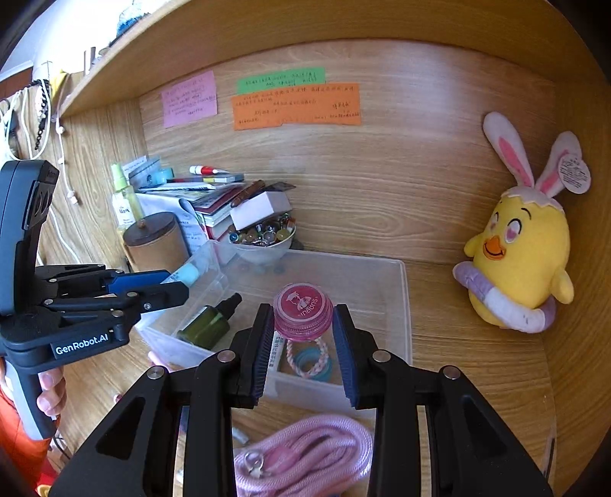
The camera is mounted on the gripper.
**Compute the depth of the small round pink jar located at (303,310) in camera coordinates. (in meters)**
0.121 meters

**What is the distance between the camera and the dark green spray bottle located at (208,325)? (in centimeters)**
23.2 centimeters

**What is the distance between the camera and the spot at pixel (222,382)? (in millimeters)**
64 millimeters

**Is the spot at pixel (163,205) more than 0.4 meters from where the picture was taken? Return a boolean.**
false

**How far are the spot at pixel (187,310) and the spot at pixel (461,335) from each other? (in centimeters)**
35.1 centimeters

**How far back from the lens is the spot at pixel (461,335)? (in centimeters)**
23.3 centimeters

